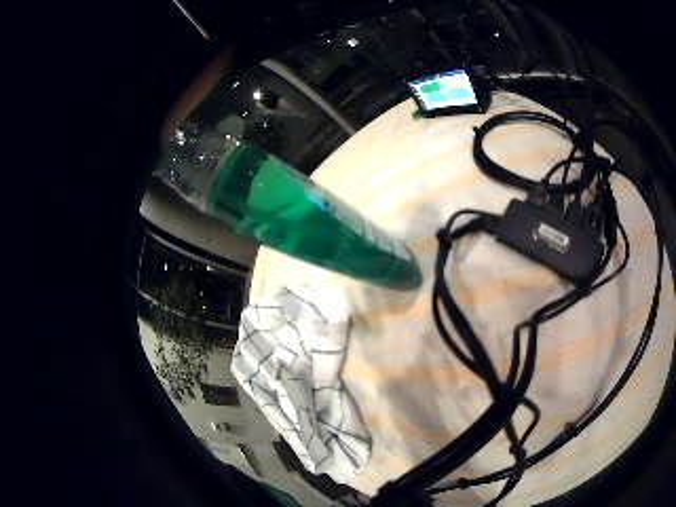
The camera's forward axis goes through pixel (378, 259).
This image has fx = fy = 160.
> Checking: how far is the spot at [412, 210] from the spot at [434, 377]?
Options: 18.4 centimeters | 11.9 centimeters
18.4 centimeters
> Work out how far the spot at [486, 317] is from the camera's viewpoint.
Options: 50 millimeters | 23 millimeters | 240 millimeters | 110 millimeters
110 millimeters
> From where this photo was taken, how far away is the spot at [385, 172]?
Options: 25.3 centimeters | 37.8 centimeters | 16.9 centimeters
25.3 centimeters
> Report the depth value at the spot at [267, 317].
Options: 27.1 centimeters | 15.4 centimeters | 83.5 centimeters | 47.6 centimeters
27.1 centimeters
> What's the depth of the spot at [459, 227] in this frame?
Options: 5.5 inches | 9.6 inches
5.5 inches
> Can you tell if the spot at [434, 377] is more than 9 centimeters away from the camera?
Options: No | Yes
Yes
